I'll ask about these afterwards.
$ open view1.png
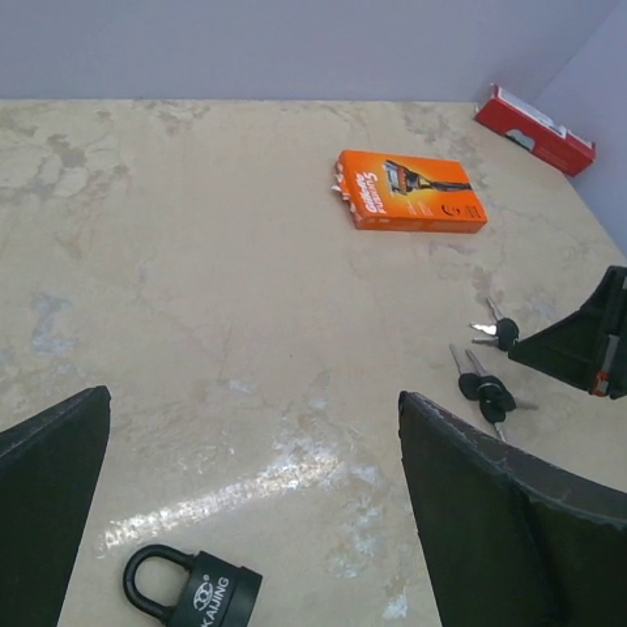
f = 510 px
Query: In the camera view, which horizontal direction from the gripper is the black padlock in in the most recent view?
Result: left
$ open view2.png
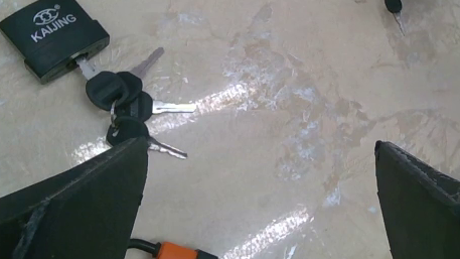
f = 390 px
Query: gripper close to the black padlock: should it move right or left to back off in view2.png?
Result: right
